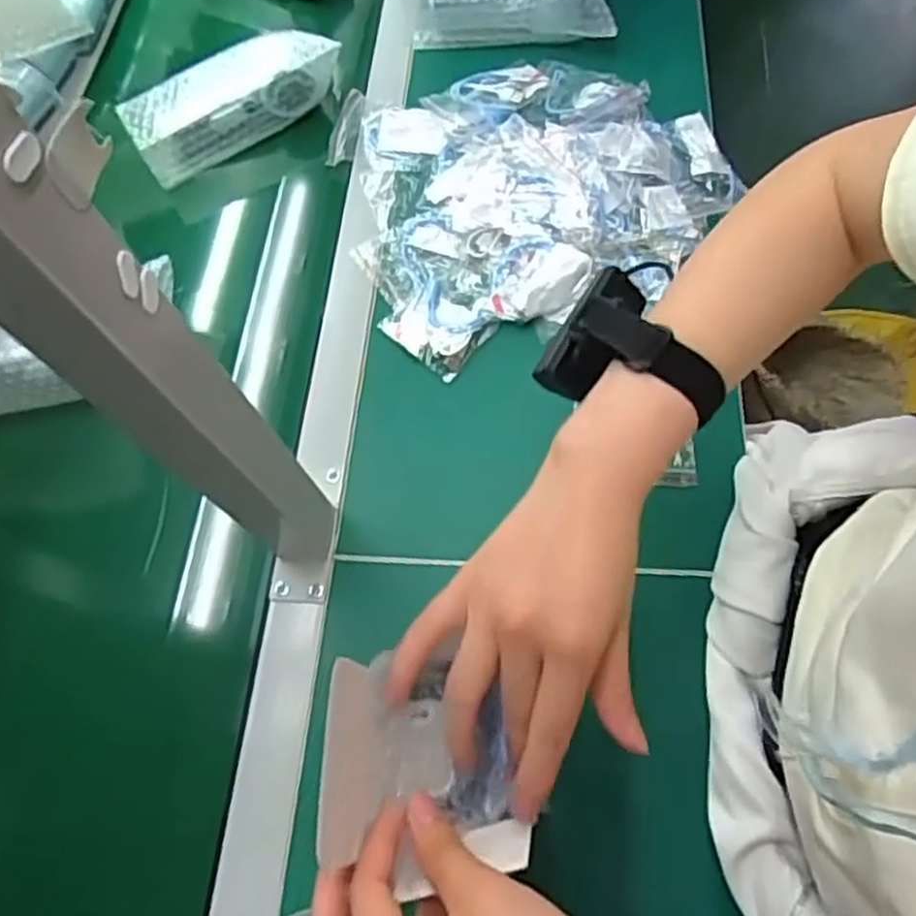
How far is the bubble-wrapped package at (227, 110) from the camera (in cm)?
74.5
